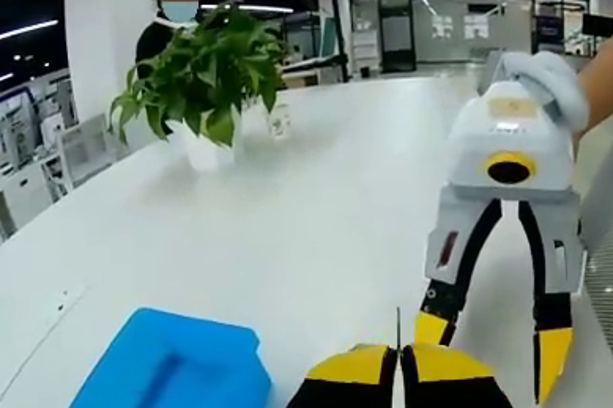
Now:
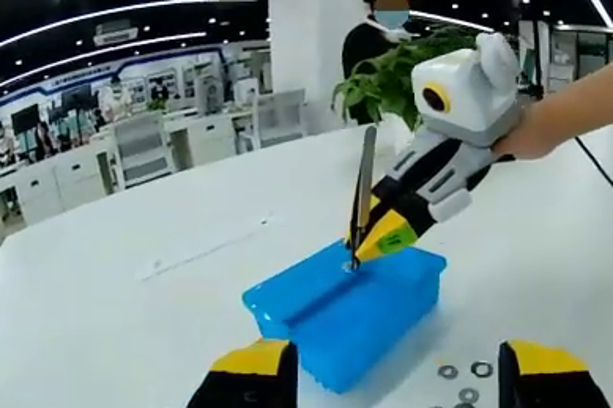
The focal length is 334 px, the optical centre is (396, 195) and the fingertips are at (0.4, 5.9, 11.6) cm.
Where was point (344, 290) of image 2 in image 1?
[156, 394]
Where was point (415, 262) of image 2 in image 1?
[220, 342]
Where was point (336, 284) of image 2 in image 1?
[142, 388]
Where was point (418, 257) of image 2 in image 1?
[221, 333]
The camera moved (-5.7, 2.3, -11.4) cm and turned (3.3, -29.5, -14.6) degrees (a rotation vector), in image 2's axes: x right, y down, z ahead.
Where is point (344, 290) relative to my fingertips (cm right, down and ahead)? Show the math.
Match in image 1: (156, 394)
Lens distortion: too large to triangulate
Depth ≈ 36.0 cm
Right of the camera ≈ -5.8 cm
Down from the camera ≈ 10.7 cm
Offset = (right, down, depth) − fingertips = (-5.8, 10.7, 36.0) − (0.4, 5.9, 11.6) = (-6.2, 4.8, 24.4) cm
Would closing now pinch that exact spot? no
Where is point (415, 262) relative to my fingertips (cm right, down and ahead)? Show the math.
Match in image 1: (220, 342)
Lens distortion: too large to triangulate
Depth ≈ 34.4 cm
Right of the camera = (x − centre x) × depth / focal length = (415 − 396) × 34.4 / 334 = 2.0 cm
Down from the camera = (y − centre y) × depth / focal length = (262 − 195) × 34.4 / 334 = 6.9 cm
Offset = (right, down, depth) − fingertips = (2.0, 6.9, 34.4) − (0.4, 5.9, 11.6) = (1.6, 1.0, 22.8) cm
Would closing now pinch that exact spot? no
